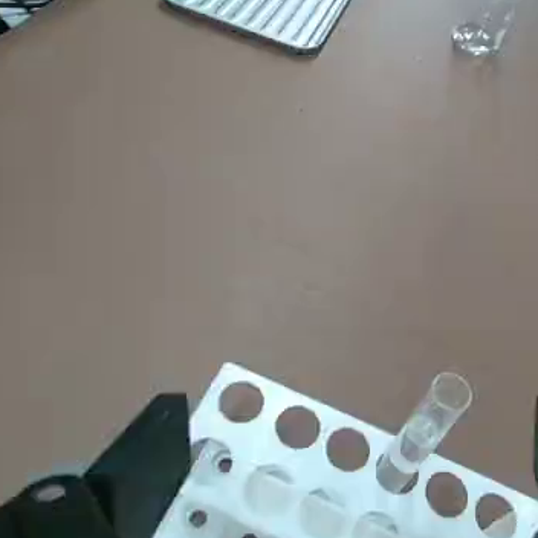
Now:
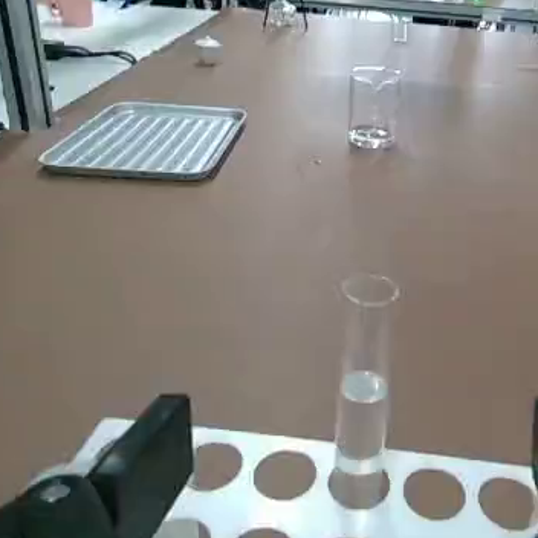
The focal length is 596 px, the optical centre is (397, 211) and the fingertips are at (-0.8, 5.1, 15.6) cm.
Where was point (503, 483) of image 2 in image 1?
[499, 499]
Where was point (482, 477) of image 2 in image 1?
[483, 491]
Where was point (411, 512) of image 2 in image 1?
[427, 505]
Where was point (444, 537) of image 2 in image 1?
[447, 531]
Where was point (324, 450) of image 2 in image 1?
[379, 437]
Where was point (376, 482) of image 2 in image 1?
[410, 477]
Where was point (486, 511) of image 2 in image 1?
[480, 519]
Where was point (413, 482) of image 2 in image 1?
[435, 480]
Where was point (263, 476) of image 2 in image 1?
[332, 445]
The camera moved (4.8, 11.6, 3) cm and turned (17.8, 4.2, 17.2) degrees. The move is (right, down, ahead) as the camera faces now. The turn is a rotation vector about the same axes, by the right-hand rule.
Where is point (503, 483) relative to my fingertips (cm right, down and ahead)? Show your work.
Same point in image 1: (499, 499)
Lens distortion: small
Without the rotation = (499, 499) rotated by (-17.8, -4.2, -17.2) degrees = (601, 716)
Parallax in y = 716 - 483 = 233 px
Pixels from centre = 716 - 211 = 505 px
Depth = (focal length * move down - pixels from centre * move ahead) / parallax = (596 * 11.6 - 505 * 3) / 233 = (6913.6 - 1515) / 233 = 5398.6 / 233 = 23.2 cm
Right of the camera ~ 4.2 cm
Down from the camera ~ 10.7 cm
Offset = (right, down, depth) - fingertips = (4.2, 10.7, 23.2) - (-0.8, 5.1, 15.6) = (5.0, 5.6, 7.6) cm
Between the fingers? no
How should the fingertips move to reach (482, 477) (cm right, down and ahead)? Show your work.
Same point in image 1: (483, 491)
Lens distortion: small
Without the rotation = (483, 491) rotated by (-17.8, -4.2, -17.2) degrees = (579, 712)
Parallax in y = 712 - 477 = 235 px
Pixels from centre = 712 - 211 = 501 px
Depth = (focal length * move down - pixels from centre * move ahead) / parallax = (596 * 11.6 - 501 * 3) / 235 = (6913.6 - 1503) / 235 = 5410.6 / 235 = 23.0 cm
Right of the camera = (x - centre x) * depth / focal length = (482 - 397) * 23.0 / 596 = 3.3 cm
Down from the camera = (y - centre y) * depth / focal length = (477 - 211) * 23.0 / 596 = 10.3 cm
Offset = (right, down, depth) - fingertips = (3.3, 10.3, 23.0) - (-0.8, 5.1, 15.6) = (4.1, 5.2, 7.4) cm
Between the fingers? no
